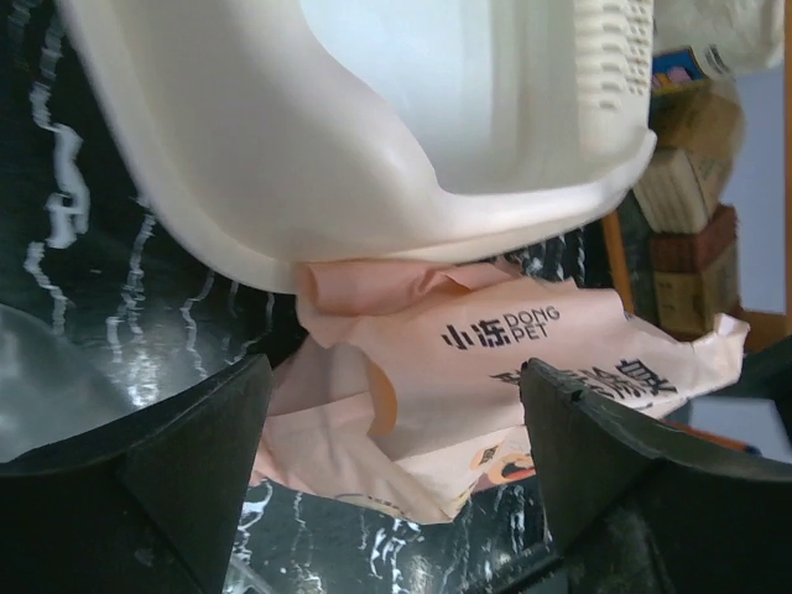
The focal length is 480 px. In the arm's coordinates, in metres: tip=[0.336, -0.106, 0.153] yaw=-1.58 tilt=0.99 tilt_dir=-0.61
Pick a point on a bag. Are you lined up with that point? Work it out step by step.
Bag: at (394, 420)
Spot straight below the gripper: (323, 344)
Gap right in the image ~ 0.003 m
Gap up in the image ~ -0.019 m
Image right, in the arm's axes = (cos(yaw), sin(yaw)) = (cos(-1.58), sin(-1.58)) = (-0.009, -1.000)
Image up, in the arm's axes = (-sin(yaw), cos(yaw)) = (1.000, -0.009)
Move = gap right * image right + gap up * image up = 0.003 * (-0.009, -1.000) + (-0.019) * (1.000, -0.009) = (-0.019, -0.003) m
Goal = tip + move = (0.336, -0.106) + (-0.019, -0.003) = (0.317, -0.109) m
Distance to move = sqrt((-0.019)**2 + (-0.003)**2) = 0.019 m
Lined up (within 0.02 m)? 0.019 < 0.02, so yes
